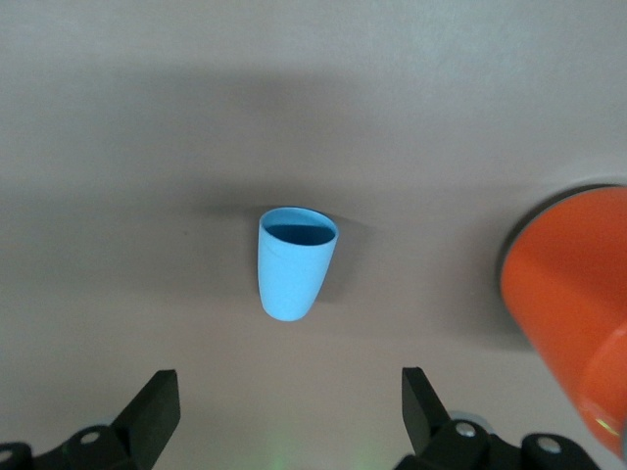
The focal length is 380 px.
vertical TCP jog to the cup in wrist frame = 5 mm up
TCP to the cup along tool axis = 199 mm
